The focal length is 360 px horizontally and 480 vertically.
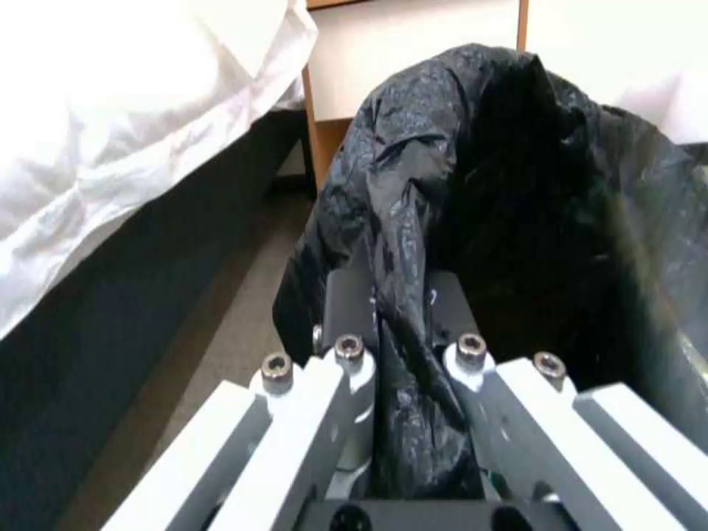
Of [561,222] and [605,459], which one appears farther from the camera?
[561,222]

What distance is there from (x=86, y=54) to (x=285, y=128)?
0.567m

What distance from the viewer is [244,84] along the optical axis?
0.461 meters

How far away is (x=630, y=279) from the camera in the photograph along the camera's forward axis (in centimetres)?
17.2

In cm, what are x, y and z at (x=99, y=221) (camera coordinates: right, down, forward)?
(-21.6, -2.7, 30.6)

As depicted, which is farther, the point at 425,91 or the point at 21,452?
the point at 21,452

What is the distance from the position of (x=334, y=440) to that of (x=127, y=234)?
372 mm

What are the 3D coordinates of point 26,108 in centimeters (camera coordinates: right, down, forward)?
(-20.4, -7.3, 22.4)

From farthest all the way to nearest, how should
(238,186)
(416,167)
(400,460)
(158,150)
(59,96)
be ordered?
(238,186), (158,150), (59,96), (416,167), (400,460)

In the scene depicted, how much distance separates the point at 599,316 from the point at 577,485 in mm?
158

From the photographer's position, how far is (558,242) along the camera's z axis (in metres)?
0.182

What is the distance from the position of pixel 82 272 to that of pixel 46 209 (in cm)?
8.6

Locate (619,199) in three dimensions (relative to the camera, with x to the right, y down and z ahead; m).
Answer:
(0.125, -0.023, 0.169)

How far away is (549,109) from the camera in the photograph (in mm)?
155

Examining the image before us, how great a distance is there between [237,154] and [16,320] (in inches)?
15.66

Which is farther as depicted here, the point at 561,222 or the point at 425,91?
the point at 561,222

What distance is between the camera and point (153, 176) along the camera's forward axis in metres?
0.349

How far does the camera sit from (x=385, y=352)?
99 millimetres

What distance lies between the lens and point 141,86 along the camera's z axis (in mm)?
295

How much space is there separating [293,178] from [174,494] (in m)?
1.145

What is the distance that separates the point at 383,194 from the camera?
0.115 metres

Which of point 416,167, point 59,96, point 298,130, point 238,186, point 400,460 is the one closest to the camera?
point 400,460

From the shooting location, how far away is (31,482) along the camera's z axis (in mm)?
283
